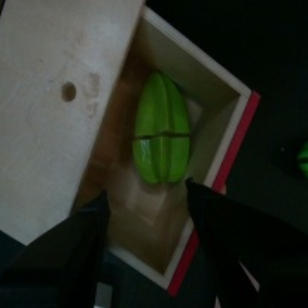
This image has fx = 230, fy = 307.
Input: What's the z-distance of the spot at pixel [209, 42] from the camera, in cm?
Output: approximately 22.2 centimetres
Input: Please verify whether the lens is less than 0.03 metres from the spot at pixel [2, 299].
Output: nope
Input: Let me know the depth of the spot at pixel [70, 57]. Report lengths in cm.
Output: approximately 12.3 centimetres
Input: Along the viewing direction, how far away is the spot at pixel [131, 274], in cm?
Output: approximately 23.0 centimetres
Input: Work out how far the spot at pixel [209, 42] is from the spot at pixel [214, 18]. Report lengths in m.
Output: approximately 0.017 metres
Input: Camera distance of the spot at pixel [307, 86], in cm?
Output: approximately 22.7 centimetres
